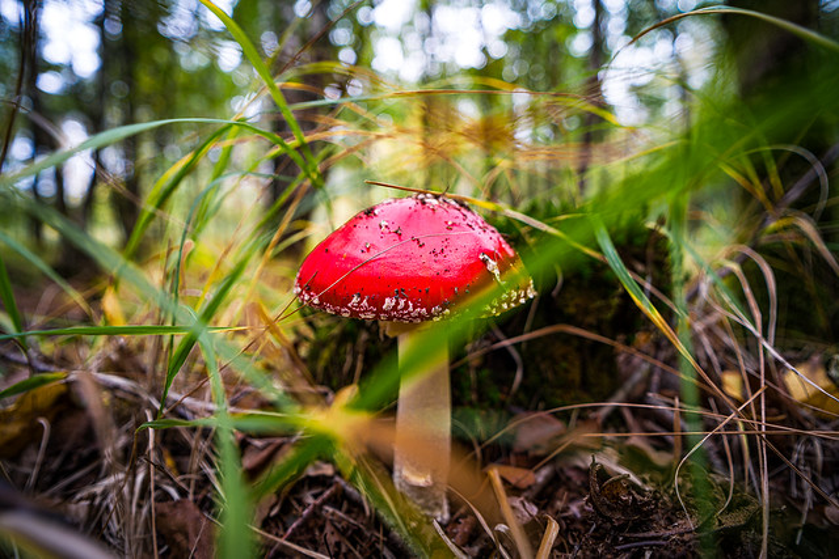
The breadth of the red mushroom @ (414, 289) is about 3.3 in.
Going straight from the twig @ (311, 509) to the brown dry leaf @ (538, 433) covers 4.1 in.
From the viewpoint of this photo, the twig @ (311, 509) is 7.8 in away.
